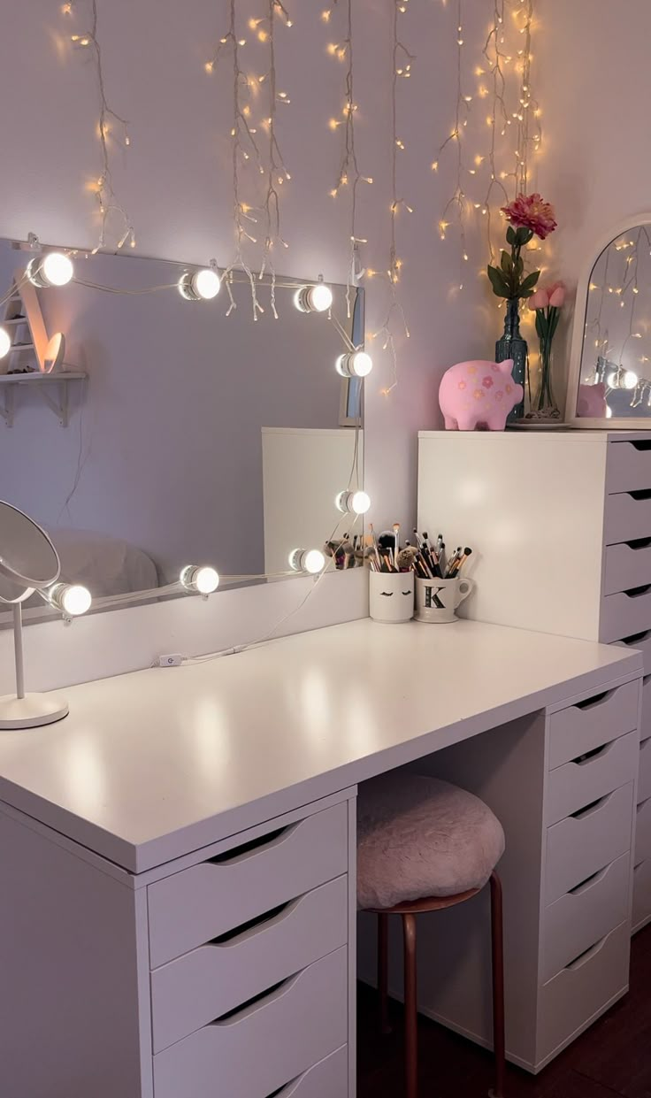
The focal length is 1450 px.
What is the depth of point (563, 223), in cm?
335.6
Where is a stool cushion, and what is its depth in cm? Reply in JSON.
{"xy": [422, 840], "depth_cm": 247.4}
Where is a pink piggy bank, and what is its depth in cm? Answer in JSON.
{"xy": [478, 395], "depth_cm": 308.5}
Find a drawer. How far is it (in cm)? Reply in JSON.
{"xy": [244, 884], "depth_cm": 210.4}
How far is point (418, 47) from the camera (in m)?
3.083
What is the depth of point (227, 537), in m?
2.790
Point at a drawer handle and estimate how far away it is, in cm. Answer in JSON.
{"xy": [258, 1002], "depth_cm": 214.2}
